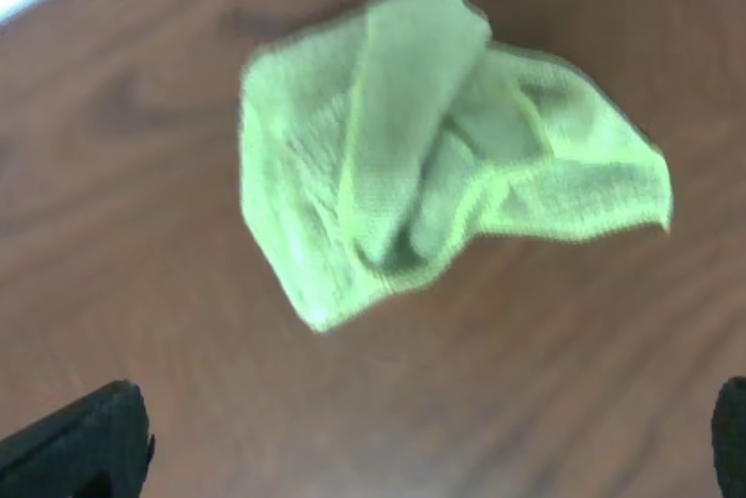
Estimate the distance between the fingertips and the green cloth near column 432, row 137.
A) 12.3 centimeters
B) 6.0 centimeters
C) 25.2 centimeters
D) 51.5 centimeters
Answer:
A) 12.3 centimeters
